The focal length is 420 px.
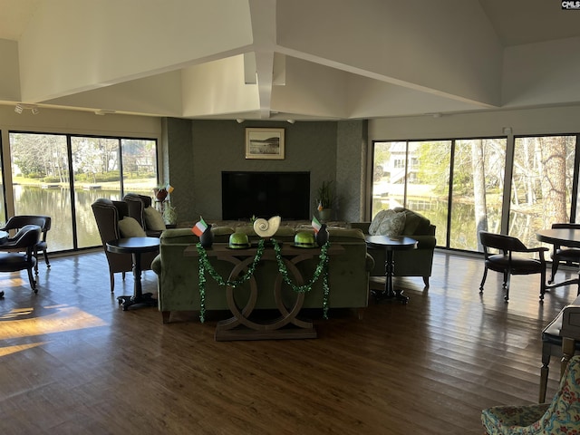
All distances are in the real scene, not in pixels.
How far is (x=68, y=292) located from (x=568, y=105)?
8.17 meters

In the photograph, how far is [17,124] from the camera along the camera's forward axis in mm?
7344

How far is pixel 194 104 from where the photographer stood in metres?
8.71

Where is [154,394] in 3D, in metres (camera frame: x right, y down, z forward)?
(-1.05, 1.37, 3.22)

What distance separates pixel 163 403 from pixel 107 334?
1558mm

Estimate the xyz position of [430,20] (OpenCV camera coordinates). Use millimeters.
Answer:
(1698, -2375, 5023)

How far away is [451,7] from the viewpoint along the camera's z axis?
5.42 m

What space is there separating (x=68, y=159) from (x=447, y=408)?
7.90 m

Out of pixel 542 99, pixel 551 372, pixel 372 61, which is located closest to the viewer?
pixel 551 372

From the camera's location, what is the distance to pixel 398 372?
361 centimetres

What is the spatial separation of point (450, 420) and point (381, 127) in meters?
7.27

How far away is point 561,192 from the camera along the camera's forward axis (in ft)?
23.7

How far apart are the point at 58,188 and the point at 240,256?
18.0ft

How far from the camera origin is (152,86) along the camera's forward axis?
8281 mm

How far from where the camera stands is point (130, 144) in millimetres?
8977

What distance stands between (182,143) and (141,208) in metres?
2.62

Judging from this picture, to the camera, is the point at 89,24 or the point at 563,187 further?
the point at 563,187

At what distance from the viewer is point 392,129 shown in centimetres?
912

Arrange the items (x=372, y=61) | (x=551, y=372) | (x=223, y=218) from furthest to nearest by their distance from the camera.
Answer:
(x=223, y=218), (x=372, y=61), (x=551, y=372)

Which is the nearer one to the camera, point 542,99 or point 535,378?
point 535,378

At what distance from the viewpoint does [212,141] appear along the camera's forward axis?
950cm

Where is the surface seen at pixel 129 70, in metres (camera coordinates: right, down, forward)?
(-1.72, -1.58, 4.46)

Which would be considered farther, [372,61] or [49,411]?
[372,61]
